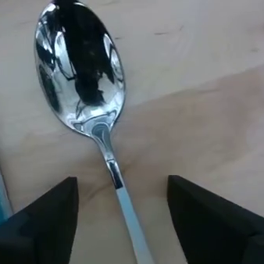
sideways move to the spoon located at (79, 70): Left 0.017m
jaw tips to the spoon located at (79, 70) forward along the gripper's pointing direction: 0.005m
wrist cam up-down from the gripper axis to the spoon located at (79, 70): Up 0.048m
